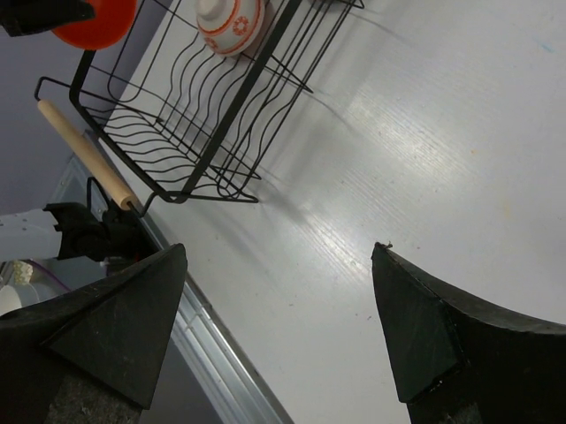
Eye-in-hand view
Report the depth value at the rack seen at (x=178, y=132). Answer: about 61.2 cm
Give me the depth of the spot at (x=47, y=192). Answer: about 79.7 cm
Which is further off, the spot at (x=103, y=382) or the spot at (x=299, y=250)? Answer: the spot at (x=299, y=250)
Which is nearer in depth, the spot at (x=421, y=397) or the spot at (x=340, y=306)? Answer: the spot at (x=421, y=397)
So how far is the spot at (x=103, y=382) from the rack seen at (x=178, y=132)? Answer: about 57.7 cm
